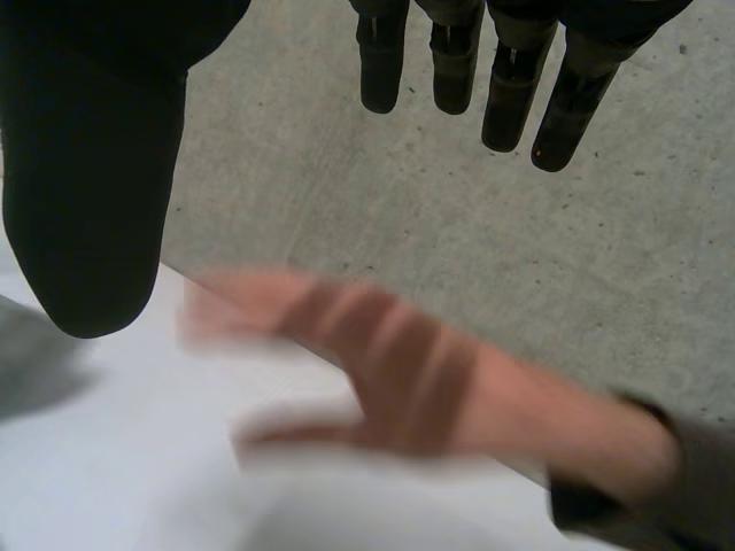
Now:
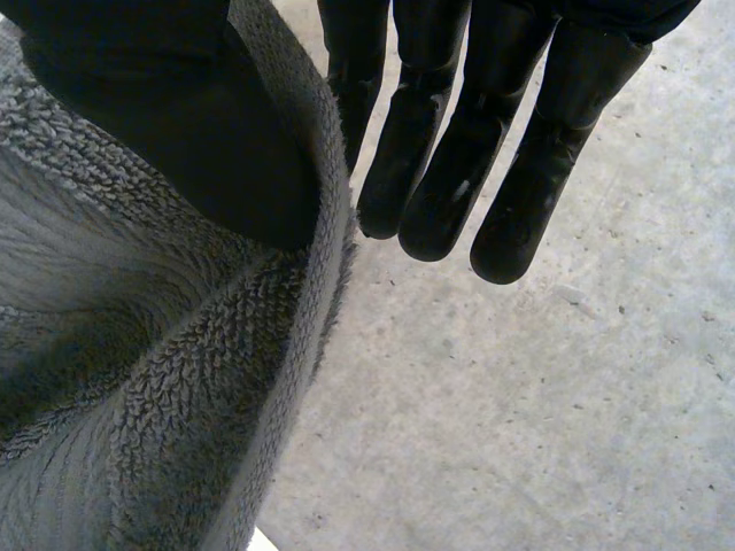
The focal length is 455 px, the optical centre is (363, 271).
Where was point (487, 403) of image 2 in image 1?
[538, 192]
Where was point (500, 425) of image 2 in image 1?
[555, 212]
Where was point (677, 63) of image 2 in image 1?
out of view
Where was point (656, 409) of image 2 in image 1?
[730, 153]
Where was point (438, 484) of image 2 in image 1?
[499, 285]
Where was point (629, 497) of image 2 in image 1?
[704, 252]
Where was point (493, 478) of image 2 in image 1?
[555, 266]
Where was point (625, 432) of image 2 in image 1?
[694, 187]
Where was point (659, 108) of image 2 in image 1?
out of view
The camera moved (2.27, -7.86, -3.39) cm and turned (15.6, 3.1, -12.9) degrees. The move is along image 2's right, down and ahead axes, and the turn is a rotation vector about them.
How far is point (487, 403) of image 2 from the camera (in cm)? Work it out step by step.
Same point in image 1: (538, 192)
Lens distortion: small
Corrected for the turn = (538, 192) rotated by (-15.6, -3.1, 12.9) degrees = (510, 354)
Disparity in y = 354 − 403 = -49 px
Pixels from centre = 354 − 271 = 83 px
Depth = (focal length × move down − pixels from centre × move ahead) ÷ disparity = (455 × (-7.86) − 83 × (-3.39)) ÷ (-49) = (-3576.3 − (-281.37)) ÷ (-49) = -3294.93 ÷ (-49) = 67.2 cm
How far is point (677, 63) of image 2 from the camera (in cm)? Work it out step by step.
Same point in image 1: out of view, so can't triangulate
Depth ≈ 68.4 cm
